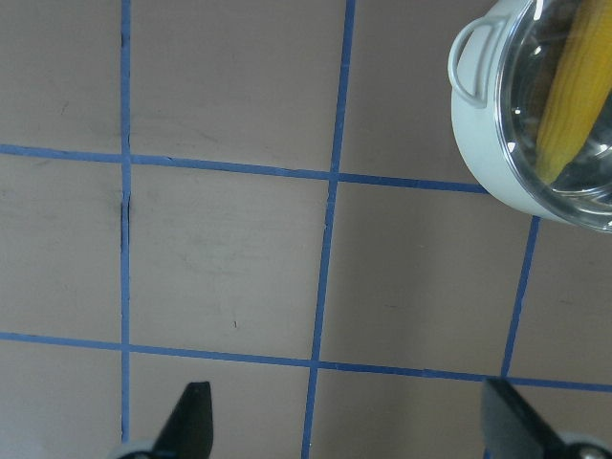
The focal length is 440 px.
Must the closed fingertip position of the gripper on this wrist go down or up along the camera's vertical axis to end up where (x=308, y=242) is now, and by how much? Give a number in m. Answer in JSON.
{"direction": "up", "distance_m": 0.042}

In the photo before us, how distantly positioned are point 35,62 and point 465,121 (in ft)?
1.530

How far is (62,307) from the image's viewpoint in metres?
0.552

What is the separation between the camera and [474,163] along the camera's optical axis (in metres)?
0.440

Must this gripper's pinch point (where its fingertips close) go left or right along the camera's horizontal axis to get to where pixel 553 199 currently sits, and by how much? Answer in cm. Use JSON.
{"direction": "right", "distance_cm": 20.0}

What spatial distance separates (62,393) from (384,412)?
42.2 centimetres

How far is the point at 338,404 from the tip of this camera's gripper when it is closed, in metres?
0.447

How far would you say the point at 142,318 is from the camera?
0.553 m

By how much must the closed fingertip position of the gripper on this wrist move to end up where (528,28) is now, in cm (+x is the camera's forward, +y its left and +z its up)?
(19.5, -16.4, 22.0)

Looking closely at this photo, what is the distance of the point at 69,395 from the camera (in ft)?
1.896

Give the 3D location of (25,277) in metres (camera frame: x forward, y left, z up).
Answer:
(0.545, 0.352, -0.061)

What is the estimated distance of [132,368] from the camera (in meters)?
0.568

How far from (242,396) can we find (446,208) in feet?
1.145

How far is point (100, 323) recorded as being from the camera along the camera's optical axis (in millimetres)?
556

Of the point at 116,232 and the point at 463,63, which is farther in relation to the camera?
the point at 116,232

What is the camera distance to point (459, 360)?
55.7 cm

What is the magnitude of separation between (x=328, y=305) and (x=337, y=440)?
0.190 meters

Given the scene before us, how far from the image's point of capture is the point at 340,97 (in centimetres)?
49.3

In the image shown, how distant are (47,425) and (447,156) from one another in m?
0.619

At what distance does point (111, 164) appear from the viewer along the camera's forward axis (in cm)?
51.4

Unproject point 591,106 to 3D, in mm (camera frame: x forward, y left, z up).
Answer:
(407, -260, 113)

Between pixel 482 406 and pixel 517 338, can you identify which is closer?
pixel 482 406

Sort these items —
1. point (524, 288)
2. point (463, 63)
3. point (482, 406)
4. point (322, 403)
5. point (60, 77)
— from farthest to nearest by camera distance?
point (322, 403)
point (524, 288)
point (60, 77)
point (463, 63)
point (482, 406)

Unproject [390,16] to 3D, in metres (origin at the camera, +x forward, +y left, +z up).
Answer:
(0.474, -0.086, 0.228)

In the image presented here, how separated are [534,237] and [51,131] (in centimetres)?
57.6

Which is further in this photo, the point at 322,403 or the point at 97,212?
the point at 322,403

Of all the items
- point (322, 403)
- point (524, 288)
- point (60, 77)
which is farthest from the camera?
point (322, 403)
